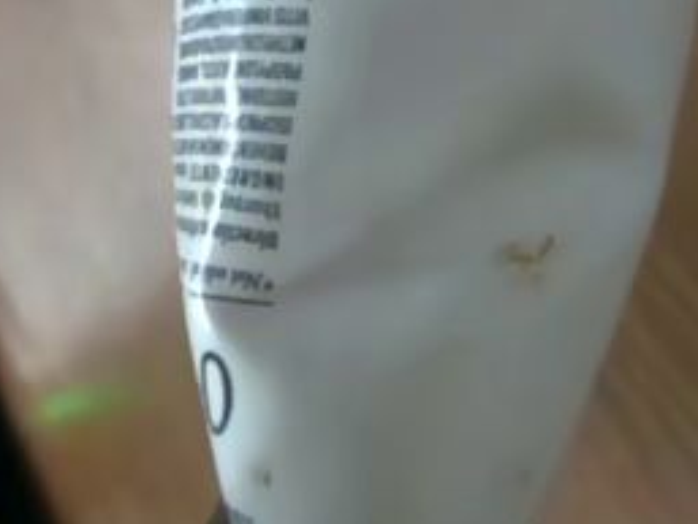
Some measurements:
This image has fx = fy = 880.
<question>If I'm looking through this camera, how far away is point (297, 202)? (in millimeters)</question>
<answer>74 mm</answer>
<question>Depth of point (300, 134) from the viewer? (in millimeters)</question>
<answer>74 mm</answer>
<question>So how far away from us is point (172, 327) in this picture? (in millimeters)</question>
<answer>342 mm</answer>
<question>Which one's nearer, point (612, 389) or point (514, 166)?</question>
<answer>point (514, 166)</answer>
